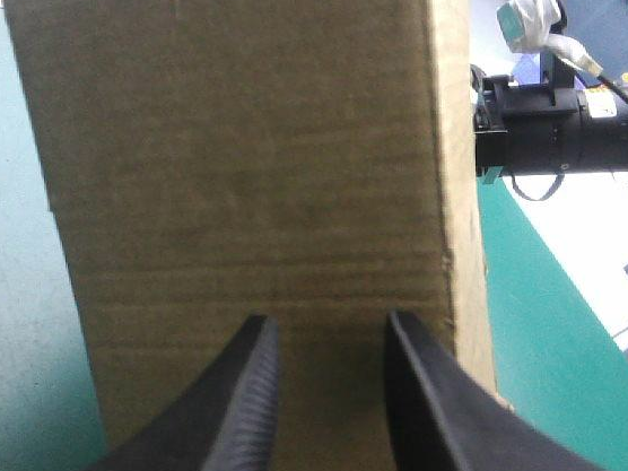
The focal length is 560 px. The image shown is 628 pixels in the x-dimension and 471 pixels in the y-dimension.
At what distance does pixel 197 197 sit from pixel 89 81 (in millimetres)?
35

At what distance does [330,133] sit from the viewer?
113mm

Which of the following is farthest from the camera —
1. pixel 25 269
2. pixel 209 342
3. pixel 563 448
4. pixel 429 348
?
pixel 25 269

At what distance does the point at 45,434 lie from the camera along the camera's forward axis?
0.36m

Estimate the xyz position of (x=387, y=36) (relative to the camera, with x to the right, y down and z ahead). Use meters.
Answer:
(0.014, -0.038, 0.104)

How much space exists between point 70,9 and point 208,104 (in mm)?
37

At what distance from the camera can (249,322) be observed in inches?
4.42

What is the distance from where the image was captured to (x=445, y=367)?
0.303 ft

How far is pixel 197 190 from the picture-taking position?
125 millimetres

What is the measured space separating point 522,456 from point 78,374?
37.7cm

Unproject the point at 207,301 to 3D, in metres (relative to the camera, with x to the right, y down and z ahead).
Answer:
(-0.025, 0.015, 0.133)

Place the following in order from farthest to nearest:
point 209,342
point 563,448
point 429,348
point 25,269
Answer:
1. point 25,269
2. point 209,342
3. point 429,348
4. point 563,448

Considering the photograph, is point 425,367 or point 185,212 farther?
point 185,212

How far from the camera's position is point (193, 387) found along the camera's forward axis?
8.8cm

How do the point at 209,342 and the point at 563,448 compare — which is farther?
the point at 209,342

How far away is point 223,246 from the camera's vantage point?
128mm

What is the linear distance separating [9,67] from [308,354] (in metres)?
0.45

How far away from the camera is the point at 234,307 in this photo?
13.1 centimetres

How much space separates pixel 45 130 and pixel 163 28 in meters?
0.04

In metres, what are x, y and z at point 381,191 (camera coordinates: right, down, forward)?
(0.014, -0.009, 0.114)

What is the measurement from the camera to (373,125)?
110 millimetres

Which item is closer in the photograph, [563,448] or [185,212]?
[563,448]
